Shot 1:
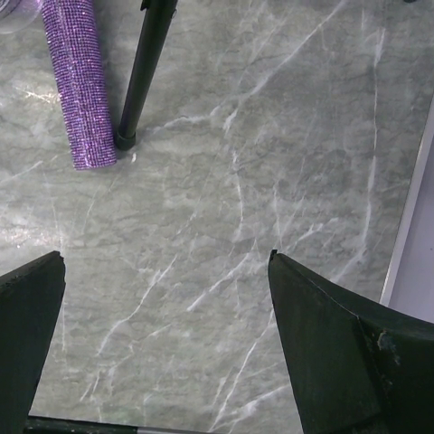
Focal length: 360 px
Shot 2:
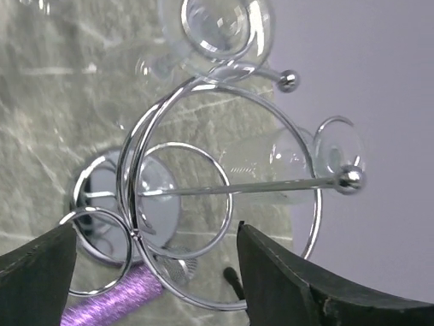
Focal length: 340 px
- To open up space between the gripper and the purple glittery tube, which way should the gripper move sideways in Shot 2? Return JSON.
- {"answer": "right"}
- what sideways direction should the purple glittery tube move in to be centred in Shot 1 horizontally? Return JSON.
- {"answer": "right"}
